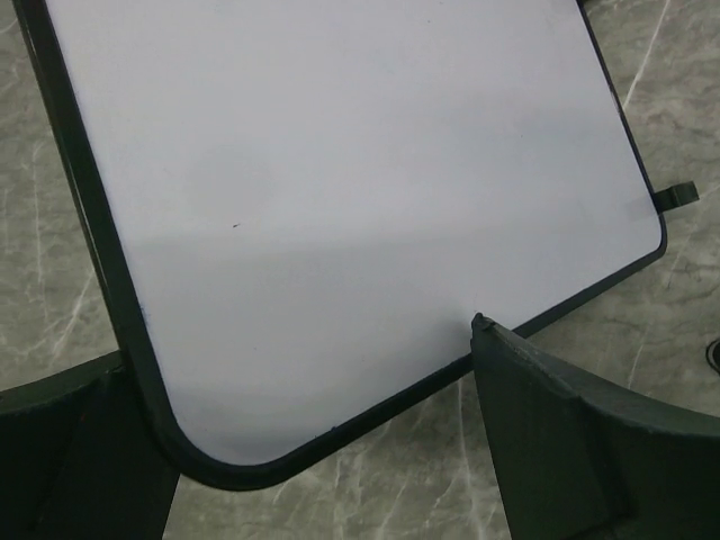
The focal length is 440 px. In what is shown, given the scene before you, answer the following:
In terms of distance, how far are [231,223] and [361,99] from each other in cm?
6.5

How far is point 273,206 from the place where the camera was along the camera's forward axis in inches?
4.85

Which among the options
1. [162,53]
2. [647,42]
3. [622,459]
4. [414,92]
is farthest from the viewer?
[647,42]

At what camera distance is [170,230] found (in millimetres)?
108

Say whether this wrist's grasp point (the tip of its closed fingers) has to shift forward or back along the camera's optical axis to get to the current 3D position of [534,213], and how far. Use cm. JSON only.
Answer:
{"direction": "forward", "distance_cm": 4.0}

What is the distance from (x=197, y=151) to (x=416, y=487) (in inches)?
10.13

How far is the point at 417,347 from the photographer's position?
0.141 meters

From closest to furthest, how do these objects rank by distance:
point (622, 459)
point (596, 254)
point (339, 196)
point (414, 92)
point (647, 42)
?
point (622, 459) < point (339, 196) < point (414, 92) < point (596, 254) < point (647, 42)

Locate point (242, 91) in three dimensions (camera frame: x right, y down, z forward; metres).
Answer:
(-0.033, -0.051, 0.124)

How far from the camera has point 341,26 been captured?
150 millimetres

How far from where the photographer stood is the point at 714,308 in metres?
0.287

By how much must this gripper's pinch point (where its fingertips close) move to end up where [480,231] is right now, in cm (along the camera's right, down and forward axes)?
(5.2, -3.4, 1.8)

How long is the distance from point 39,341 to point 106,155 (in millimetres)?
265

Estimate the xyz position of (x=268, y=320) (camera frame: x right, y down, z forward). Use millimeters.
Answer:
(-24, 12, 117)

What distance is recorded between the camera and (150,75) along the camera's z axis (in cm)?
11.1

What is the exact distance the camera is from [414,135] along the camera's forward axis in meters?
0.158

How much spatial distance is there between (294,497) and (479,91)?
266mm

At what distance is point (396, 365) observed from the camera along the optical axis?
0.444ft

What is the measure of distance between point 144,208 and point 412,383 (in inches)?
3.57

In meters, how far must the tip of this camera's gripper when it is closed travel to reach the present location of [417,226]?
0.042

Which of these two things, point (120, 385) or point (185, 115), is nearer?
point (120, 385)

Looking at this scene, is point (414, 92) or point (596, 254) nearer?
point (414, 92)

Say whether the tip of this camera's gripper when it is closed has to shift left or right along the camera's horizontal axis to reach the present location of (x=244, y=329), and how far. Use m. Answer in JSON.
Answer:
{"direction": "left", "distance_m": 0.023}

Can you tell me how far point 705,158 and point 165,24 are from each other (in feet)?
1.099

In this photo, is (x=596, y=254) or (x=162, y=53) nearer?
(x=162, y=53)

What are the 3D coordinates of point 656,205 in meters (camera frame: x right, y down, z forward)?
(0.185, -0.042, 0.270)

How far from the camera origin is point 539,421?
9.2 centimetres
